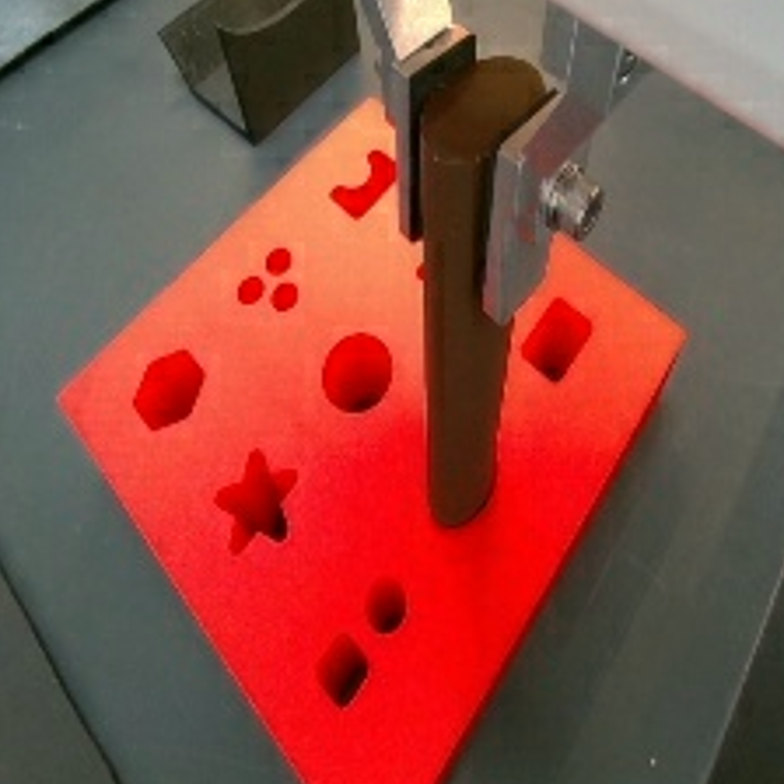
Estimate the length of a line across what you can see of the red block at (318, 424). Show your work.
True size ~ 23.0 cm
Edges: (158, 302), (545, 597)
Size in pixels = sqrt((545 - 158)**2 + (597 - 302)**2) = 487 px
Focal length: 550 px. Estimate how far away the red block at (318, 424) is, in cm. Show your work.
Distance = focal length * true size / size in pixels = 550 * 23.0 / 487 = 26.0 cm
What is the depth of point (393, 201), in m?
0.323
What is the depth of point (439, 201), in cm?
12.3
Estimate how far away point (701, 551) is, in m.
0.279
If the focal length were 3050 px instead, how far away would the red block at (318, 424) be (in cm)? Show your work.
Distance = focal length * true size / size in pixels = 3050 * 23.0 / 487 = 144.0 cm
